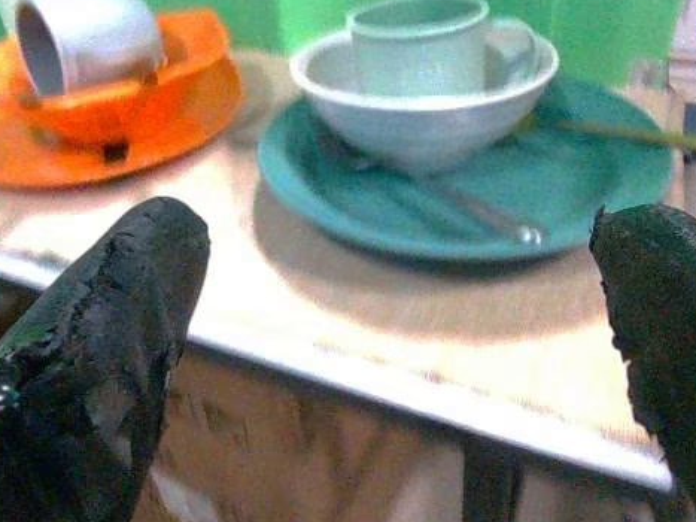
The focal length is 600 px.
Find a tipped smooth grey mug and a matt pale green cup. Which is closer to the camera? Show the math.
Tipped smooth grey mug: at (85, 36), depth ≈ 36.6 cm
Matt pale green cup: at (421, 42), depth ≈ 30.6 cm
Comparison: 30.6 < 36.6
Answer: matt pale green cup
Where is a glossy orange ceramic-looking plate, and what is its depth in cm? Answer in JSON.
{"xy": [79, 136], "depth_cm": 37.4}
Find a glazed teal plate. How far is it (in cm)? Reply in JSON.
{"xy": [571, 182], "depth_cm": 31.2}
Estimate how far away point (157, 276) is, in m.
0.08
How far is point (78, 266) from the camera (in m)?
0.07
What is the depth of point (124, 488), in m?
0.07
